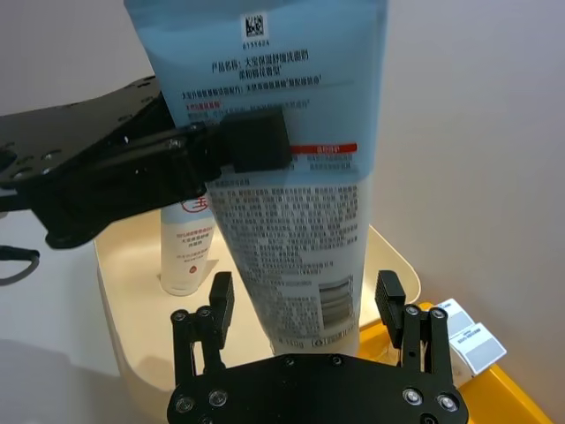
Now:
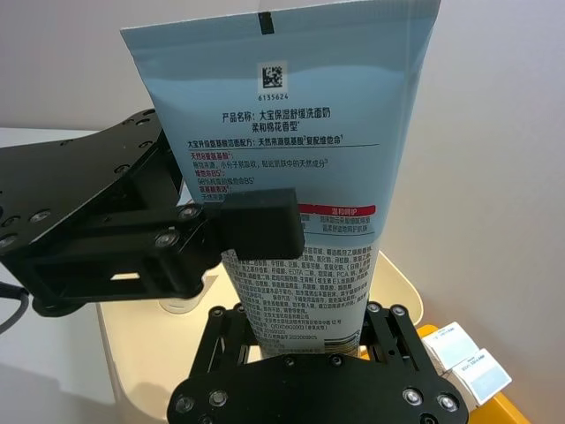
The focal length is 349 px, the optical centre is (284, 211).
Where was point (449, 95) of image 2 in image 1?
[447, 74]
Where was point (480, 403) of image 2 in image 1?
[476, 373]
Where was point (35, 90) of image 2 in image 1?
[34, 76]
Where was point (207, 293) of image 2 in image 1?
[209, 274]
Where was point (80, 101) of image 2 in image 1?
[79, 87]
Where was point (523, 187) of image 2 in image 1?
[518, 163]
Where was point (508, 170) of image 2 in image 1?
[504, 147]
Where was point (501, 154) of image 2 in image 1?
[498, 131]
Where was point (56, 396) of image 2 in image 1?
[63, 369]
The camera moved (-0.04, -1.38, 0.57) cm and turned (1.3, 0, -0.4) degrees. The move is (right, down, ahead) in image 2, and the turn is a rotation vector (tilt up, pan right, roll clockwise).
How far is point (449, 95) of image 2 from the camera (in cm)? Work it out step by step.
In image 1: (447, 74)
Lens distortion: small
With the camera's turn undone = (447, 74) rotated by (-1.3, 0, 0.4) degrees = (447, 84)
Shift in y = 84 - 95 = -11 px
Pixels from centre = 84 - 211 = -127 px
Depth = (focal length * move down - pixels from centre * move ahead) / shift = (349 * (-1.38) - (-127) * 0.57) / (-11) = (-481.62 - (-72.39)) / (-11) = -409.23 / (-11) = 37.2 cm
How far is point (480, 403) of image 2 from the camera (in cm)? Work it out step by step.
In image 1: (476, 373)
Lens distortion: small
With the camera's turn undone = (476, 373) rotated by (-1.3, 0, 0.4) degrees = (477, 384)
Shift in y = 384 - 403 = -19 px
Pixels from centre = 384 - 211 = 173 px
Depth = (focal length * move down - pixels from centre * move ahead) / shift = (349 * (-1.38) - 173 * 0.57) / (-19) = (-481.62 - 98.61) / (-19) = -580.23 / (-19) = 30.5 cm
